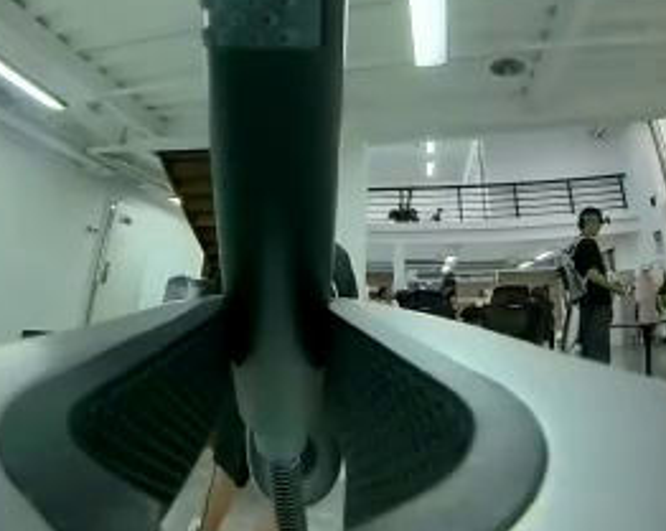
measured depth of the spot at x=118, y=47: 229.8 cm
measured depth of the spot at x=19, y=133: 334.7 cm
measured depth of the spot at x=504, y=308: 328.3 cm
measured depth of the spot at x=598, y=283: 311.2 cm
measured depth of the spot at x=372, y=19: 204.8 cm
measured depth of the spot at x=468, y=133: 315.6 cm
